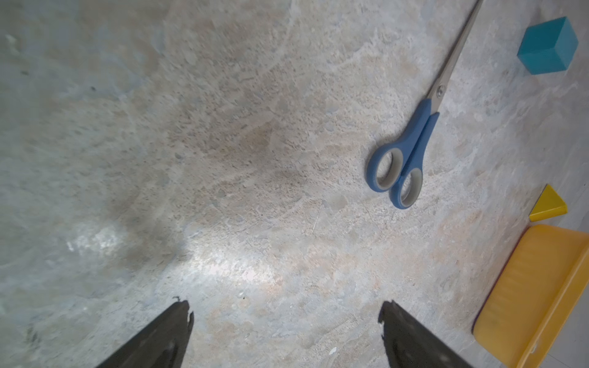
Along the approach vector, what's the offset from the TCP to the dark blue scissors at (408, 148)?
3.7 inches.

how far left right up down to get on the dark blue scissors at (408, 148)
3.7 inches to the right, 1.7 inches up.

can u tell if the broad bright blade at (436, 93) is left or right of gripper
Right.

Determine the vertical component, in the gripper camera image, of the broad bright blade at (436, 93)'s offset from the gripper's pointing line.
3.1 inches up.

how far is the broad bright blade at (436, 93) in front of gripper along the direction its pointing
4.5 inches.

